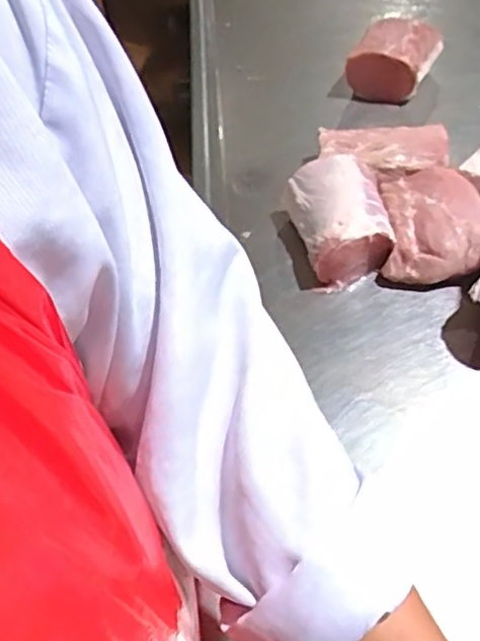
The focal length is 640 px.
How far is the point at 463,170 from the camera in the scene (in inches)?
34.26

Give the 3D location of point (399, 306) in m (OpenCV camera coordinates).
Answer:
(0.194, -0.016, 0.777)

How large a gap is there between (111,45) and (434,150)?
0.689 metres

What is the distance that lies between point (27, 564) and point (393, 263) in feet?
2.132

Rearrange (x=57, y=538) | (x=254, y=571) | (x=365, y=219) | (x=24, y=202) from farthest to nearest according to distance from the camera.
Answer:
(x=365, y=219) > (x=254, y=571) > (x=57, y=538) > (x=24, y=202)

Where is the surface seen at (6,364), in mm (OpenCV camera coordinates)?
(-71, 14, 195)

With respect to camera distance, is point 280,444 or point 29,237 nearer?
point 29,237

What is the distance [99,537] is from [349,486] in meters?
0.139

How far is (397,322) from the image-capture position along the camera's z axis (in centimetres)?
76.4

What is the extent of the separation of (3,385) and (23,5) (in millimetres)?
132

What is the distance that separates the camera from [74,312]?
23.5cm

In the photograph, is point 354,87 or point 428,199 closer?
point 428,199

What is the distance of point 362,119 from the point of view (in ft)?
3.665

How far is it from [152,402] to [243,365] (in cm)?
5.5

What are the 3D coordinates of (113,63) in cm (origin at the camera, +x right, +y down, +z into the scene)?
(-5.5, -11.1, 28.7)

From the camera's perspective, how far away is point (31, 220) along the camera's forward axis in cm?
20.2

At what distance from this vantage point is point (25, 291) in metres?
0.201

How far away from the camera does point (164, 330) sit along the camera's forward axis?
28.3 cm

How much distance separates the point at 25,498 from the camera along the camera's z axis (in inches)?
8.15

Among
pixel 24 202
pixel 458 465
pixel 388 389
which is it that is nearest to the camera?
pixel 24 202

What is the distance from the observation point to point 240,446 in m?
0.308

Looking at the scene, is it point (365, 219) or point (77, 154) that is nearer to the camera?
point (77, 154)

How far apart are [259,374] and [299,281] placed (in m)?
0.508
